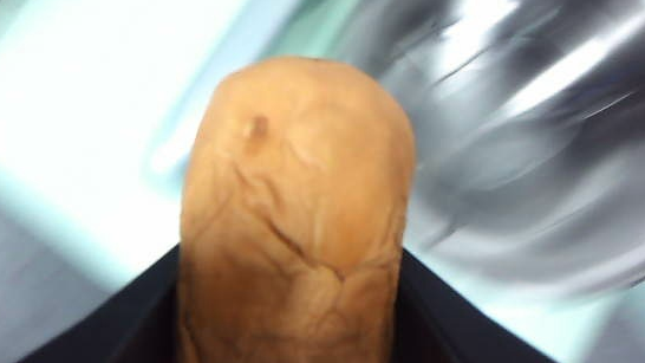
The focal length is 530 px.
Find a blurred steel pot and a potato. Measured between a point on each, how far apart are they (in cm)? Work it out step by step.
Blurred steel pot: at (519, 107), depth ≈ 23.6 cm
Potato: at (294, 224), depth ≈ 9.3 cm
Offset across the image ≈ 10.6 cm
Depth offset = 23.6 - 9.3 = 14.3 cm
Distance = sqrt(offset across the image^2 + depth offset^2) = sqrt(10.6^2 + 14.3^2) = 17.8 cm
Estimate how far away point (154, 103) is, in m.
0.279
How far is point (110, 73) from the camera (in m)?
0.286
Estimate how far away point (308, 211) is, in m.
0.093
